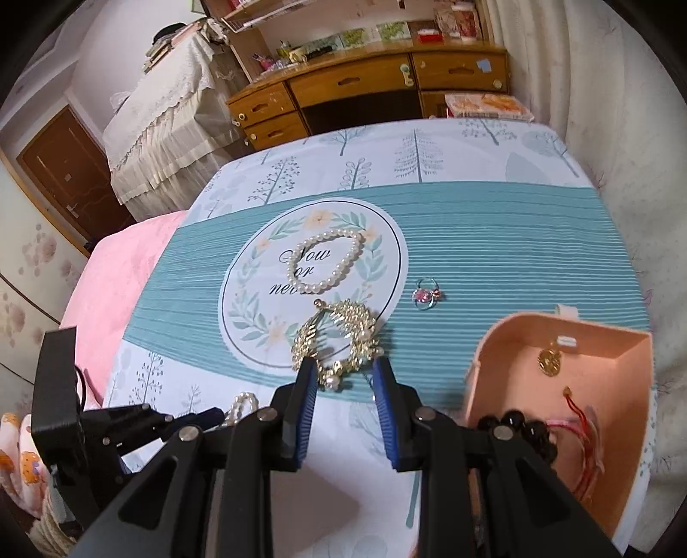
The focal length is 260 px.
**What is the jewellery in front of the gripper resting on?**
A table with a printed cover

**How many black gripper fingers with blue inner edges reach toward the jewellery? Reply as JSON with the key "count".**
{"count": 2}

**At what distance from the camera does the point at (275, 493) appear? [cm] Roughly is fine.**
Around 15 centimeters

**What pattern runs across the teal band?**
Thin horizontal stripes

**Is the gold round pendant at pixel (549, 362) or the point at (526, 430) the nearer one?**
The point at (526, 430)

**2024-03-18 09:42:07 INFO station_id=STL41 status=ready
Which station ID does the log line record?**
STL41

